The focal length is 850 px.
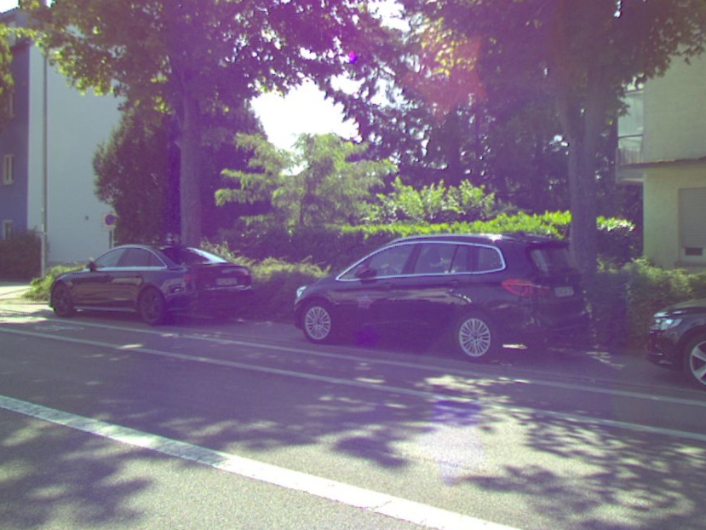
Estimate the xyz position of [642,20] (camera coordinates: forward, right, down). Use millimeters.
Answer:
(12327, 4260, -3493)

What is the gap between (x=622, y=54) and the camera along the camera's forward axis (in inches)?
466

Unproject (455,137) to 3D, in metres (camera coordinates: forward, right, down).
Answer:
(33.69, 4.07, -4.95)

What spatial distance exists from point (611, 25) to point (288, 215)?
13.4 meters

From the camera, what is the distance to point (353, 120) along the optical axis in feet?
121

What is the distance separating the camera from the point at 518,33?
1208 cm

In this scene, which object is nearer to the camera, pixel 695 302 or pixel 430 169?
pixel 695 302

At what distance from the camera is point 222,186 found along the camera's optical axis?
997 inches

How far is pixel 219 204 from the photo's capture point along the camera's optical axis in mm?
22690

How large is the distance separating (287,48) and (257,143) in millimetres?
5191

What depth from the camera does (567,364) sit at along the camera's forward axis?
1086cm

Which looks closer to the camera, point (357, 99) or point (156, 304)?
point (156, 304)

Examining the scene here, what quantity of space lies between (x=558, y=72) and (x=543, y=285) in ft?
12.0

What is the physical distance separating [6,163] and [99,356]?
92.0 ft

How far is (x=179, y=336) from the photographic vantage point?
1380cm

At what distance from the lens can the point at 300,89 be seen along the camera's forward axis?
20.8 metres

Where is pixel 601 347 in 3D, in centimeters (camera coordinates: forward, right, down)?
(1190, 346, 110)

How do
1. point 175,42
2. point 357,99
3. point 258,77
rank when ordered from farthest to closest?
point 357,99, point 258,77, point 175,42

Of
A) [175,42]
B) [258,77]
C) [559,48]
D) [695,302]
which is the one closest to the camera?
[695,302]

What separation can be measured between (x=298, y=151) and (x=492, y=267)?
13.5 metres

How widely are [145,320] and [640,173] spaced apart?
12090 millimetres

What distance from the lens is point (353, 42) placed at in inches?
745

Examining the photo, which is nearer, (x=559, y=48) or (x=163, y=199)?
(x=559, y=48)
